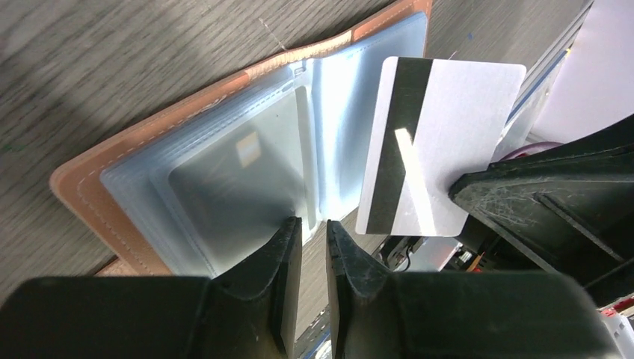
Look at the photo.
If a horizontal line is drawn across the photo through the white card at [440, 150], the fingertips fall below it.
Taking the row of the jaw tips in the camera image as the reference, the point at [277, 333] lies below it.
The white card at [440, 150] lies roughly 64 mm from the fingertips.
